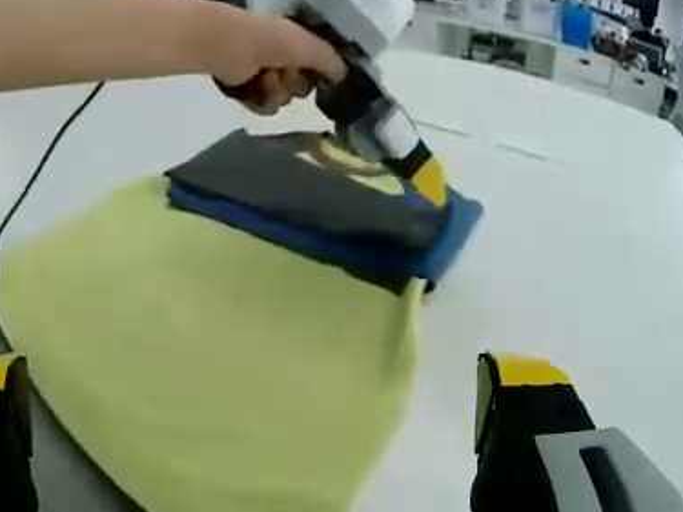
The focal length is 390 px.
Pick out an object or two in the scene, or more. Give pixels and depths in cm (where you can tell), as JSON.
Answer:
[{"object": "white table", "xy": [621, 245]}, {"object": "black cable", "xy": [37, 174]}, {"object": "yellow-green template cloth", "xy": [204, 356], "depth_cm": 24.5}, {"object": "folded garment", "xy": [303, 199], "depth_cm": 38.6}]

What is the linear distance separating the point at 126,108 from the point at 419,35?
2.123 metres

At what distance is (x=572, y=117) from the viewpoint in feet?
2.232

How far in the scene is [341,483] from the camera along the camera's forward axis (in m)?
0.187

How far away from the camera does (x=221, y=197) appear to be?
0.379 m

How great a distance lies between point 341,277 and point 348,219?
0.069 m

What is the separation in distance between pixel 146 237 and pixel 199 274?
0.078 metres

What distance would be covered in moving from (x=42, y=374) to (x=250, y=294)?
172 mm

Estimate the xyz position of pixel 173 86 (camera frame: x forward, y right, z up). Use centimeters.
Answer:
(71.9, -35.5, 36.6)

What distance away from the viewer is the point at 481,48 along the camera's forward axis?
4.233 m

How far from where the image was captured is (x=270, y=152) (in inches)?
18.56

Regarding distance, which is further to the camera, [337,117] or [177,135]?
[177,135]

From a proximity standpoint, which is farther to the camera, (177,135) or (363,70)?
(177,135)

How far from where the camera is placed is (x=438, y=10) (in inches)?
89.54

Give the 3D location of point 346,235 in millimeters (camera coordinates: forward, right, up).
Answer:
(340, 5, 17)

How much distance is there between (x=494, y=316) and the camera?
0.953ft

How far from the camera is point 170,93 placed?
2.221 ft

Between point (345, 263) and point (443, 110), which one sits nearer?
point (345, 263)
